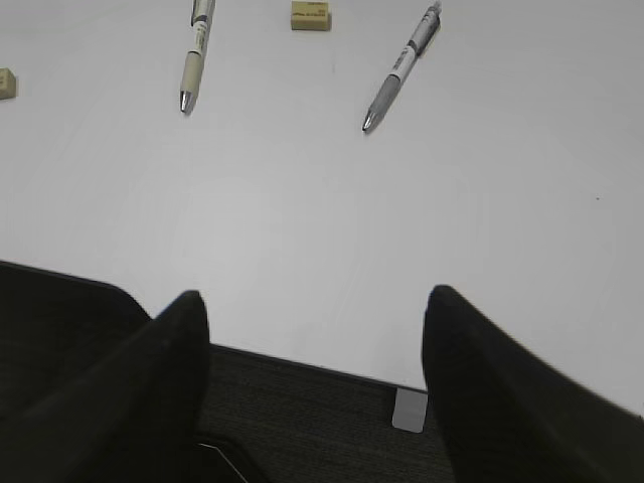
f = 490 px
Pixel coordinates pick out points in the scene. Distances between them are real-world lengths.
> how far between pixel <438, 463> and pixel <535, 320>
0.716m
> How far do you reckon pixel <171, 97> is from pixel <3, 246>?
Straight line: 0.159m.
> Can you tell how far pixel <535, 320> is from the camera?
0.324m or so.
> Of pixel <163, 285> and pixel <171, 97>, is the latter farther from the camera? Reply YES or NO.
YES
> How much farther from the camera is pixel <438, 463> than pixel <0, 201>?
That's about 0.572m.
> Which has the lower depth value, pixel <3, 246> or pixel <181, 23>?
Pixel <3, 246>, it seems.
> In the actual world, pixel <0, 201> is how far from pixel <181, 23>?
It's about 0.199m.
